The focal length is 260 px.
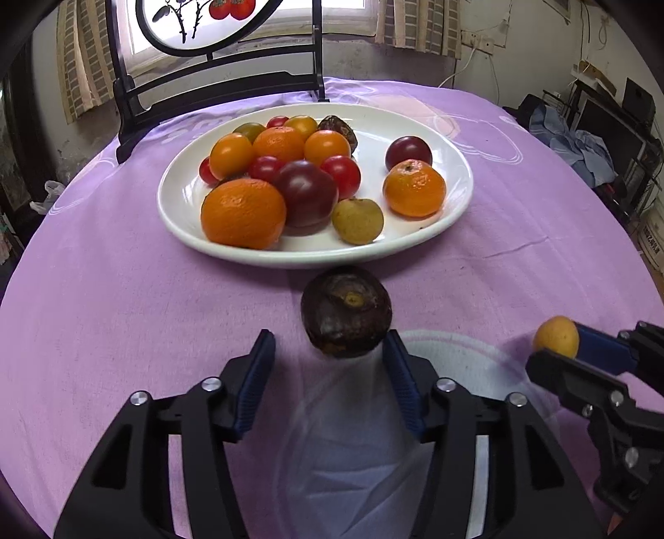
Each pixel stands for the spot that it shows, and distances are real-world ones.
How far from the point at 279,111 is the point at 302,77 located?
0.453 ft

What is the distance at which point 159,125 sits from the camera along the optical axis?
354 mm

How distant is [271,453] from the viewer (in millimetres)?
91

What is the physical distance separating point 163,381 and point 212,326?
4.3 centimetres

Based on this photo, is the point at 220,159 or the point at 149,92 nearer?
the point at 220,159

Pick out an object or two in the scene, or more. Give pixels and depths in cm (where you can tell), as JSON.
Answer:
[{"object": "dark brown fruit", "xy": [347, 311], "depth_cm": 10.5}, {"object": "white plate", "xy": [316, 254], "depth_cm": 11.1}, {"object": "round painted panel", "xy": [201, 22]}, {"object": "small yellow fruit", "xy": [556, 336]}]

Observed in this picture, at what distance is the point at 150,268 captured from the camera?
149 mm

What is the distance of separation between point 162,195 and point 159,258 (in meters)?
0.045

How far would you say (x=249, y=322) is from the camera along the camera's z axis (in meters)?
0.129

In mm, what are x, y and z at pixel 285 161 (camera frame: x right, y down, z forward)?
(-33, -87, 183)

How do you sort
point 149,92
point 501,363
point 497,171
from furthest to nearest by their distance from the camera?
point 149,92, point 497,171, point 501,363

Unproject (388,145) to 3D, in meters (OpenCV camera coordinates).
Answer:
(0.062, -0.132, 0.235)

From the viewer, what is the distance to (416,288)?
142 mm

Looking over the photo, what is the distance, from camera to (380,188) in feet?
0.625

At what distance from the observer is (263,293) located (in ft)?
0.456

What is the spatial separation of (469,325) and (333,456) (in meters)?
0.099

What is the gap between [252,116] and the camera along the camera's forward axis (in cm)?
24.3
